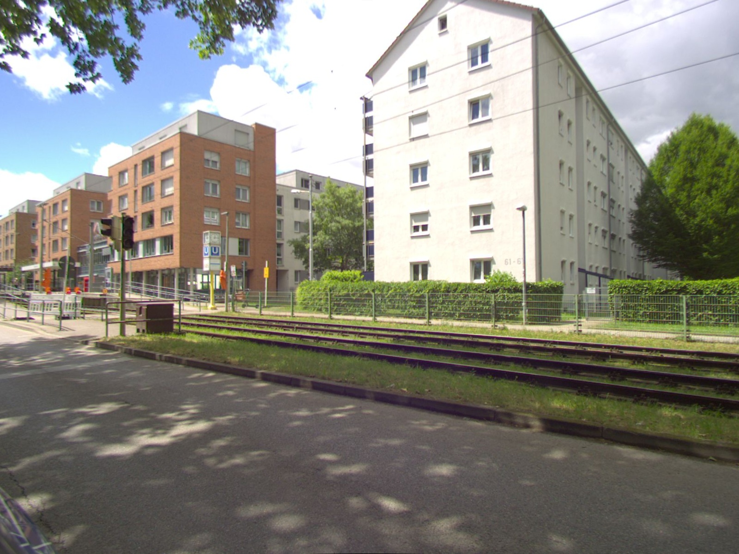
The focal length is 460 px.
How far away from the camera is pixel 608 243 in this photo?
35173 mm

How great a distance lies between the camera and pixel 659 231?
3216 centimetres

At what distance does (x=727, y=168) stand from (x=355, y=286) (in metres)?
26.7

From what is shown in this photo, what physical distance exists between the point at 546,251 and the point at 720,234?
18972 millimetres

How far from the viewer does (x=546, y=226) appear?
920 inches

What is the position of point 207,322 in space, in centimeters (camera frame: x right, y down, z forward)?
(-682, 187, 1940)

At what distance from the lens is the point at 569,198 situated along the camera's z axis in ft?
88.6

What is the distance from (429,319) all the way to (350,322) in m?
3.30

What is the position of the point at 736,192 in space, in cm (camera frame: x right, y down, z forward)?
(2352, -525, 2952)

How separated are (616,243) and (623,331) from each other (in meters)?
28.9

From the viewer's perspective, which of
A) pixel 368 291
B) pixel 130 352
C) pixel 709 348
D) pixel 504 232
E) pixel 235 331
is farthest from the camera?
pixel 504 232

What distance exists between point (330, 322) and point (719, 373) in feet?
42.2

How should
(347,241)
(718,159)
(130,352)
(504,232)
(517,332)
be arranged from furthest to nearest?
(347,241) > (718,159) > (504,232) > (517,332) > (130,352)

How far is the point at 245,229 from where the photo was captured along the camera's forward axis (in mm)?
48945

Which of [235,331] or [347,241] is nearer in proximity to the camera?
[235,331]

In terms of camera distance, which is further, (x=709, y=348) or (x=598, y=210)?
(x=598, y=210)

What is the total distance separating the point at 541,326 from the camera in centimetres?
1433

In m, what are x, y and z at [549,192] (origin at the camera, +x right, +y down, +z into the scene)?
(9.40, -4.27, 24.03)

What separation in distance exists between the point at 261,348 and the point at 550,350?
6519 millimetres

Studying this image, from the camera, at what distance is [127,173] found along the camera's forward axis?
5264 cm

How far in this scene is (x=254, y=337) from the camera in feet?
44.1

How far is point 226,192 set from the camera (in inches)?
1867

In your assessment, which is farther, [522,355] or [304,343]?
[304,343]
